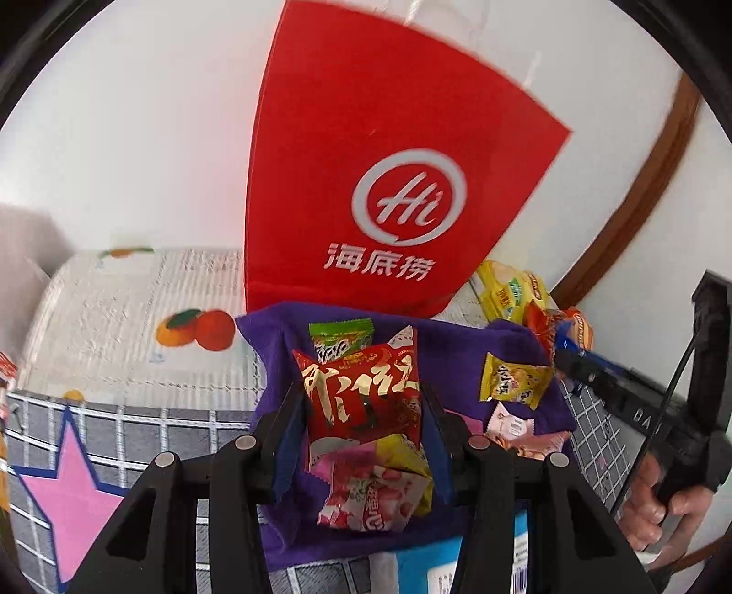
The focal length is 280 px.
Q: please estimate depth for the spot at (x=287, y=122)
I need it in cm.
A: 12.5 centimeters
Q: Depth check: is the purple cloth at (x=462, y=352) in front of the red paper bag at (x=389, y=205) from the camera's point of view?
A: no
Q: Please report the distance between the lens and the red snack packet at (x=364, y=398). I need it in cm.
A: 10.3 centimeters
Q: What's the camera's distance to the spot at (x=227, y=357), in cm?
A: 23.3 centimeters
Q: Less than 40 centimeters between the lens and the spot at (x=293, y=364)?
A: yes
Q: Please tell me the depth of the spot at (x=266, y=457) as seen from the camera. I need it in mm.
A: 69 millimeters
